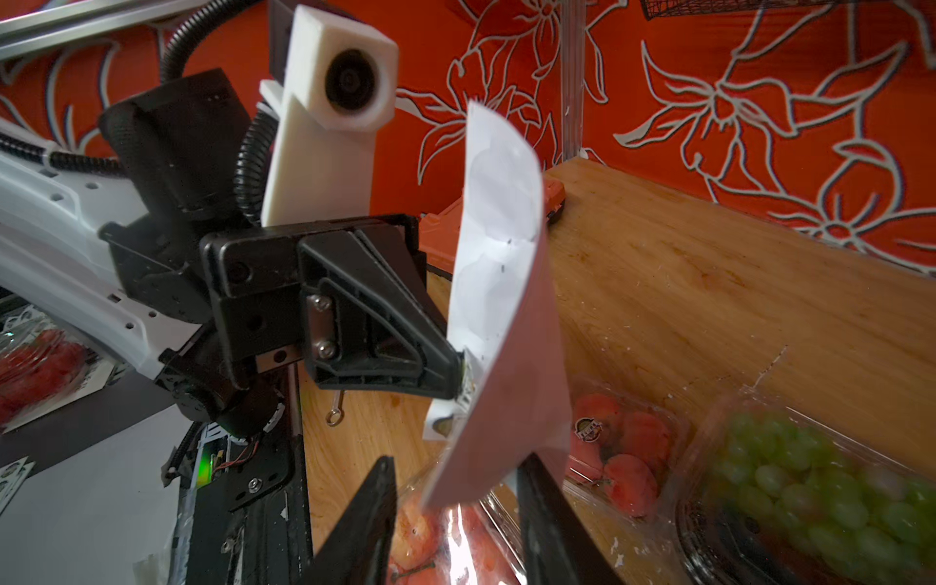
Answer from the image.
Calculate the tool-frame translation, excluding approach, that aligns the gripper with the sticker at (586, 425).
right: 11.4cm and down: 14.9cm
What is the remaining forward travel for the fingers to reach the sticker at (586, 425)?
approximately 15.0cm
